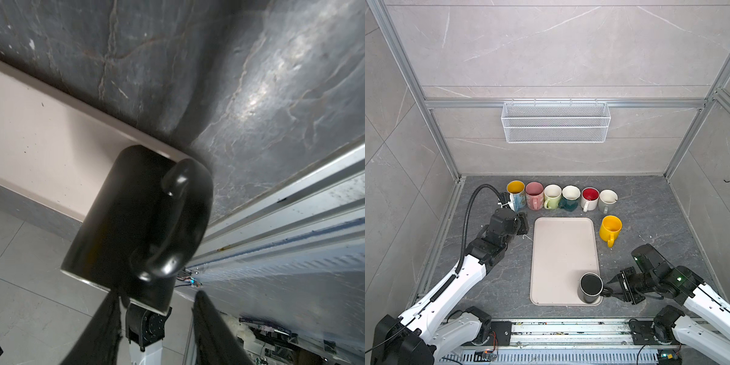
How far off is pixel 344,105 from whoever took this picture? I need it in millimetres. Around 107 millimeters.
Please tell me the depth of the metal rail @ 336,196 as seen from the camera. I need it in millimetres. Somewhere near 155 millimeters.
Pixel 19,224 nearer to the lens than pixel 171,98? No
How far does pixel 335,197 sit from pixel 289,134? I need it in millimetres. Roughly 64 millimeters in a straight line.
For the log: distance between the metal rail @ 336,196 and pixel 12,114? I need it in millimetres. Approximately 270 millimeters.
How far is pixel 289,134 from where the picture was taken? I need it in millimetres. That's 125 millimeters.
